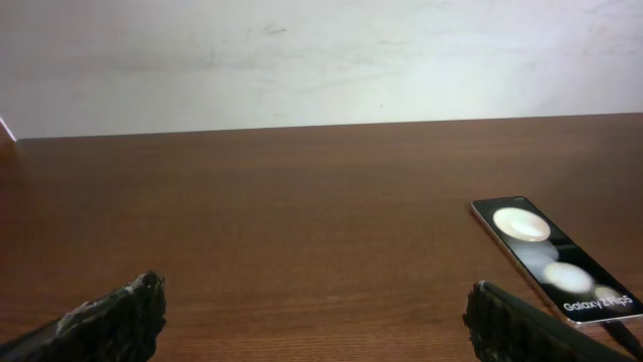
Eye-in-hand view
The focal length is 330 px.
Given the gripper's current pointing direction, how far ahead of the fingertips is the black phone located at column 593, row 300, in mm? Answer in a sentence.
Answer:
Along the gripper's pointing direction, the black phone located at column 593, row 300 lies ahead of the fingertips by 134 mm.
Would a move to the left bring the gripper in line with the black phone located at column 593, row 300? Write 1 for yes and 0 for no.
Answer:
0
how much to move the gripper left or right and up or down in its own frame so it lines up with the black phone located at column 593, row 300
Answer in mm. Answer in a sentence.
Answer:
The alignment correction needed for the black phone located at column 593, row 300 in the gripper frame is 233 mm right and 141 mm down.
